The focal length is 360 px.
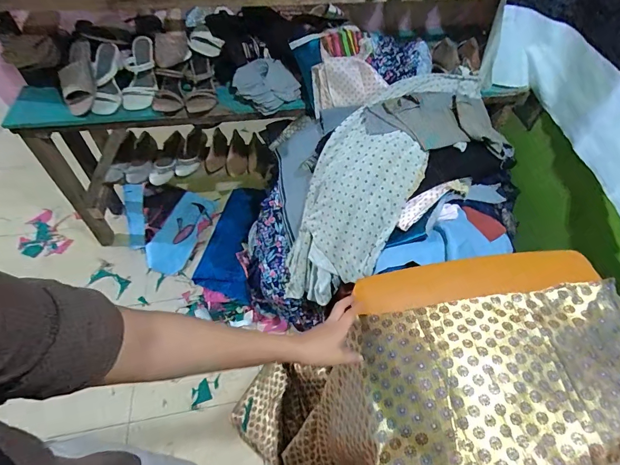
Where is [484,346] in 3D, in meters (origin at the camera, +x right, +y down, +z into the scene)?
(0.253, 0.165, 0.504)

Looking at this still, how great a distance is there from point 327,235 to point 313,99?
0.403 meters

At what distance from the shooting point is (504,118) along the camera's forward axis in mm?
1188

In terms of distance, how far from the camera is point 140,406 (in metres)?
1.156

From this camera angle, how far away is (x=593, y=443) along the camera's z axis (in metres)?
0.422

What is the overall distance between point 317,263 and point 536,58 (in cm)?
88.8

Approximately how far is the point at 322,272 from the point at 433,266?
37.3cm

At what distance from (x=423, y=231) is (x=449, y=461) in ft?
1.514

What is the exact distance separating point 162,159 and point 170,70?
0.419 meters

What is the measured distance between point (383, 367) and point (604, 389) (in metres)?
0.298

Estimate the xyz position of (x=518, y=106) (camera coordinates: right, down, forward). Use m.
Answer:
(0.693, -0.417, 1.144)

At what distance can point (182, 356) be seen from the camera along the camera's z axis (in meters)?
0.409

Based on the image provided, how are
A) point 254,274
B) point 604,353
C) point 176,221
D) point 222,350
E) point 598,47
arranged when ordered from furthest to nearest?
point 176,221 → point 254,274 → point 598,47 → point 604,353 → point 222,350

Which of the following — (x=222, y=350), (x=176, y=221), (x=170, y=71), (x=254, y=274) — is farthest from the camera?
(x=176, y=221)

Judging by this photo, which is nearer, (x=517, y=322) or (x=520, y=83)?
(x=517, y=322)

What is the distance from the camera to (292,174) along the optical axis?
1.073m

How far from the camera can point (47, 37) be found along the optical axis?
3.624 feet

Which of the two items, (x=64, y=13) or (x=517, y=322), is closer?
(x=517, y=322)

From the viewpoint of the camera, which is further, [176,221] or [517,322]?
[176,221]

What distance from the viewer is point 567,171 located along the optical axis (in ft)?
3.541

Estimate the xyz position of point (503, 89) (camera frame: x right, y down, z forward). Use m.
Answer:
(0.611, -0.452, 1.093)

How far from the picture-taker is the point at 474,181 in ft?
3.064

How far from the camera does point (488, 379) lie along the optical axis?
477mm
